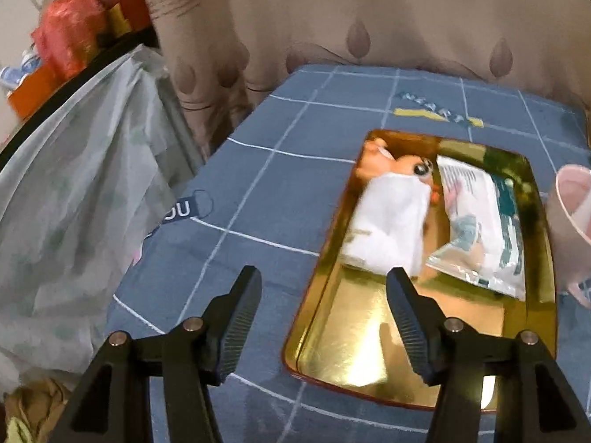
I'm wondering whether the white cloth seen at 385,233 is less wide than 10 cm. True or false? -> True
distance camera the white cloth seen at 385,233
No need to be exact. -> The z-distance from the camera to the white cloth seen at 385,233 is 20 cm.
